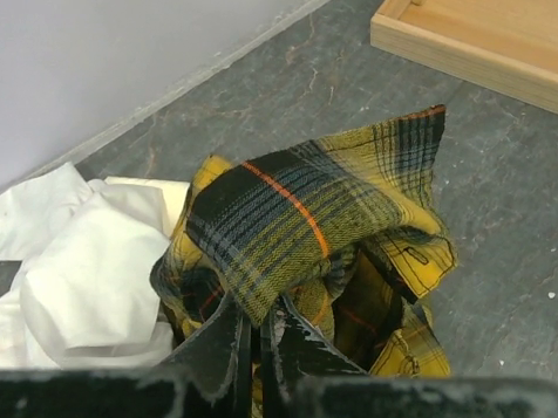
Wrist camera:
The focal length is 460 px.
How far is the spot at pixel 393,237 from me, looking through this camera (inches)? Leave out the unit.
6.5
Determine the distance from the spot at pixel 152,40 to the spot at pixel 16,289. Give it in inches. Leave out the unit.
15.1
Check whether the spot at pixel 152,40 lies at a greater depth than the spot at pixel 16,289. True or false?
True
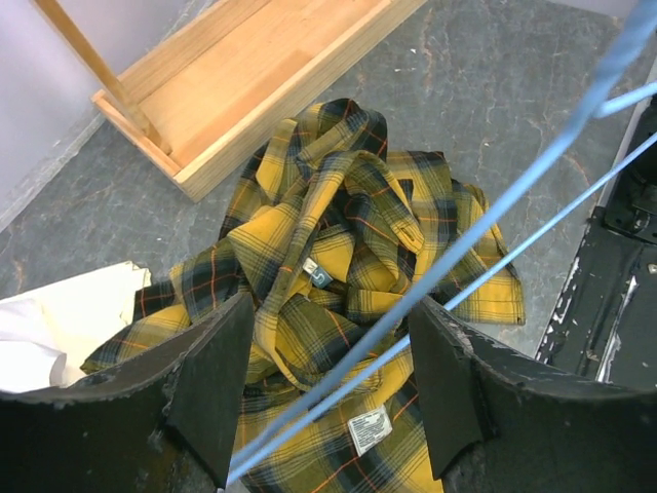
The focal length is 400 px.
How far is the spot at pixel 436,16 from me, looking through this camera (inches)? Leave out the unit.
25.6
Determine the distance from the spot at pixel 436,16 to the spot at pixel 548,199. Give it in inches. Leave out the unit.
14.4
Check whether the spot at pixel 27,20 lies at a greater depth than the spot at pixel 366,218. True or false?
True
